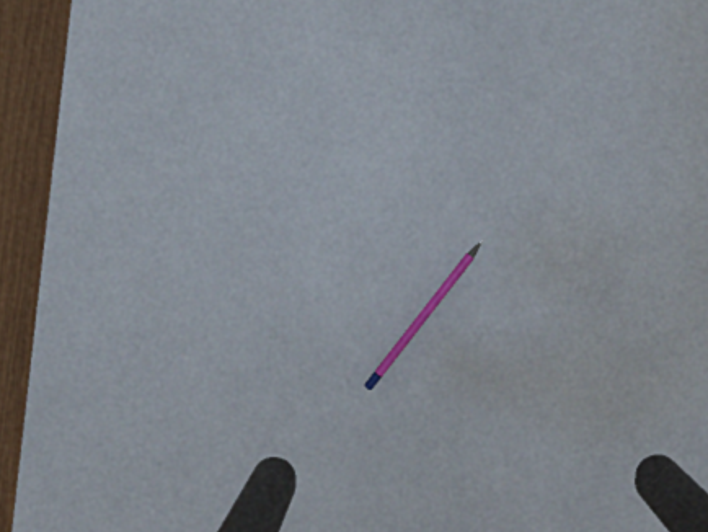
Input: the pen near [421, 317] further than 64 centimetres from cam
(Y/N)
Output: N.
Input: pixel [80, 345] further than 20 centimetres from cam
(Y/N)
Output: Y.
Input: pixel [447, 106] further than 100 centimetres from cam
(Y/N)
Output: N.
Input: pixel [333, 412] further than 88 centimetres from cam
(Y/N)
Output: N.
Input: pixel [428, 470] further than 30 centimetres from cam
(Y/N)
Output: Y.
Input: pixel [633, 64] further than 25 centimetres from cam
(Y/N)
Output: Y.
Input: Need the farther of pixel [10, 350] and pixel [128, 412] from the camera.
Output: Pixel [10, 350].
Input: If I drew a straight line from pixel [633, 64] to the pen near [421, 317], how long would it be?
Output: 23.6 centimetres.
